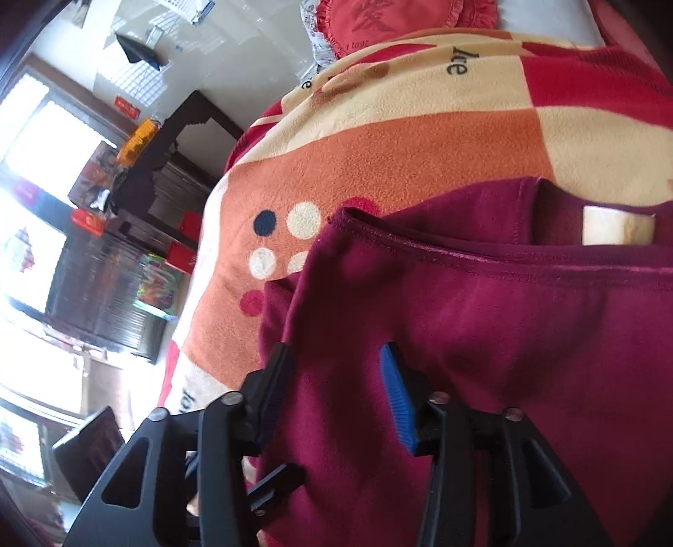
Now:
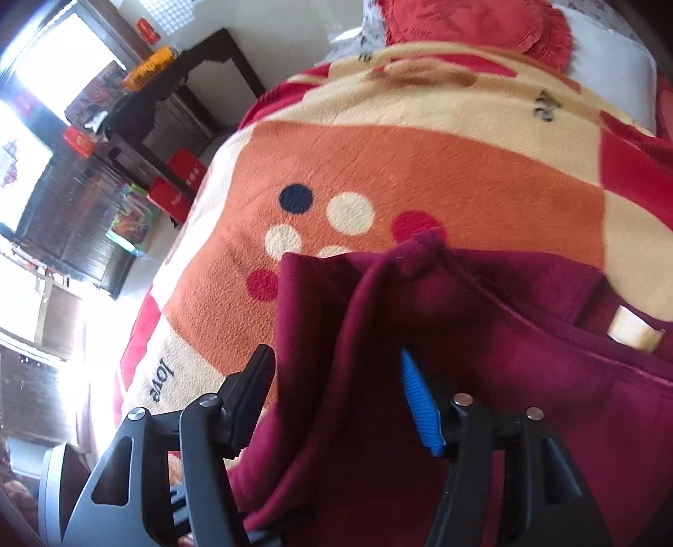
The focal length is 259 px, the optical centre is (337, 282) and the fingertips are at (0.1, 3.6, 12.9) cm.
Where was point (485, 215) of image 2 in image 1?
[411, 178]
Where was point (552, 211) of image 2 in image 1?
[479, 148]
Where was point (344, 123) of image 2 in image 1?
[294, 147]
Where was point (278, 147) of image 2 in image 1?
[247, 184]
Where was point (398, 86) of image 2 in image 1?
[330, 99]
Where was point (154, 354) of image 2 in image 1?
[178, 388]
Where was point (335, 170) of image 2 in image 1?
[289, 188]
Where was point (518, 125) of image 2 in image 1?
[434, 88]
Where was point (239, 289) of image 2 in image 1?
[234, 311]
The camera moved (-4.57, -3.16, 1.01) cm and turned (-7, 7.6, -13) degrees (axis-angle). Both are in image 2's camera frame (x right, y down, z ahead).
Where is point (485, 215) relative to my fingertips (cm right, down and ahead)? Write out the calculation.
In image 1: (411, 178)
Lens distortion: too large to triangulate
Depth ≈ 13.2 cm
Right of the camera ≈ 8.8 cm
Down from the camera ≈ -4.0 cm
From the fingertips = (right, down, depth) - fingertips = (8.8, -4.0, 13.2) - (0.1, 3.6, 12.9) = (8.7, -7.6, 0.3) cm
Would closing now pinch that exact spot? no
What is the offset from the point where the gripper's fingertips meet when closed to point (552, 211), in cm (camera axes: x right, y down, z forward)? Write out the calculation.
In image 1: (479, 148)
Lens distortion: too large to triangulate
Depth ≈ 11.3 cm
Right of the camera ≈ 13.1 cm
Down from the camera ≈ -4.3 cm
From the fingertips = (right, down, depth) - fingertips = (13.1, -4.3, 11.3) - (0.1, 3.6, 12.9) = (13.0, -7.9, -1.6) cm
Would closing now pinch that exact spot? no
